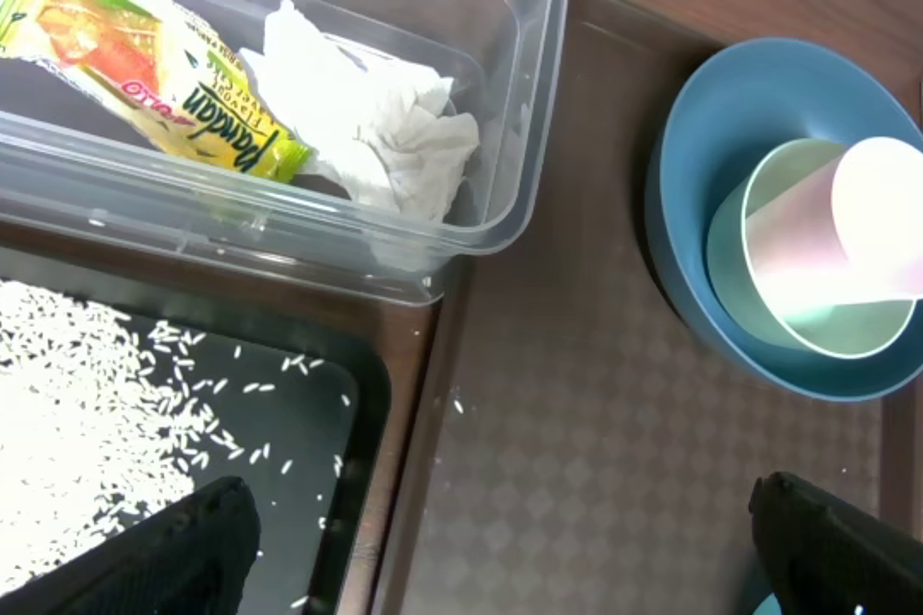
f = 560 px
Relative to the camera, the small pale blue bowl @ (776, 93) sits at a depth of 33.4 cm.
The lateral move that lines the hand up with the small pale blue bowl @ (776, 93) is 16.7 cm to the right.
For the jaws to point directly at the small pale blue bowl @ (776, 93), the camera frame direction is up.
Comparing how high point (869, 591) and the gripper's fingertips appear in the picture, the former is lower.
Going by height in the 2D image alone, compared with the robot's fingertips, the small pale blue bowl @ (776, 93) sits higher.
